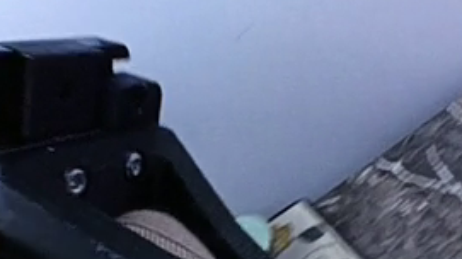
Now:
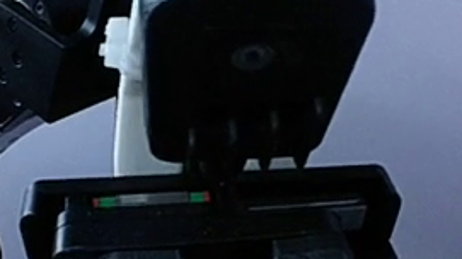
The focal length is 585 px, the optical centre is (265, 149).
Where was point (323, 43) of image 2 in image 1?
moved
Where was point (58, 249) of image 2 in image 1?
moved
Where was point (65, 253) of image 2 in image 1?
moved
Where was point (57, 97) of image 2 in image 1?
moved
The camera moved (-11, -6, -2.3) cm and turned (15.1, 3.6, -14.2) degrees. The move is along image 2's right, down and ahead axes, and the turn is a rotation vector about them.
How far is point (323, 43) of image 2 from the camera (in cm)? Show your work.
Same point in image 1: it moved, so can't triangulate
Depth by eye ~ 9.7 cm
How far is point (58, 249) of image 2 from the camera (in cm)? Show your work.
Same point in image 1: it moved, so can't triangulate
Depth by eye ~ 13.0 cm
